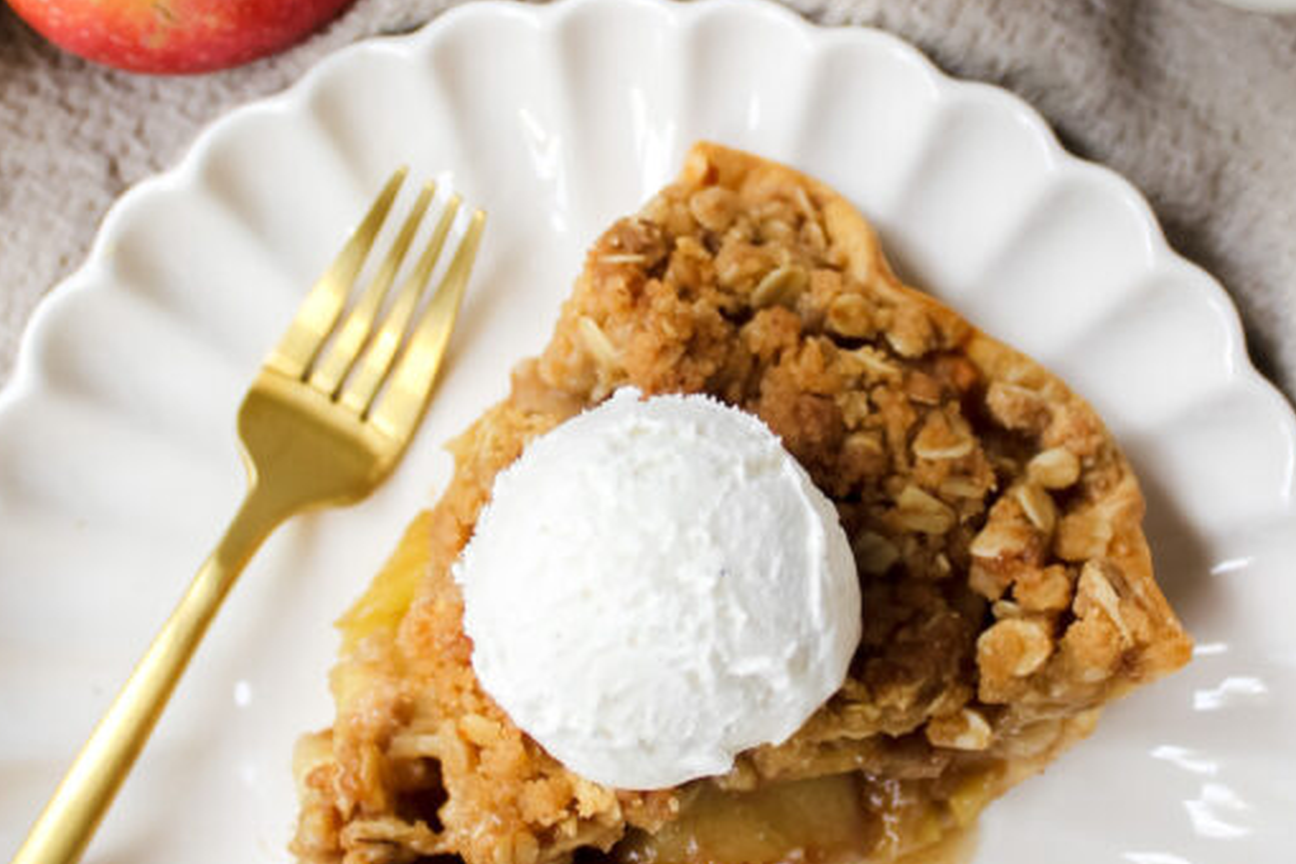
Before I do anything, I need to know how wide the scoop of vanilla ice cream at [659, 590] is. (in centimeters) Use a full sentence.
For the scoop of vanilla ice cream at [659, 590], the width is 5.4cm.
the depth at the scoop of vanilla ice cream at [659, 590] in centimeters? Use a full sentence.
The camera sees the scoop of vanilla ice cream at [659, 590] at a depth of 41.2cm.
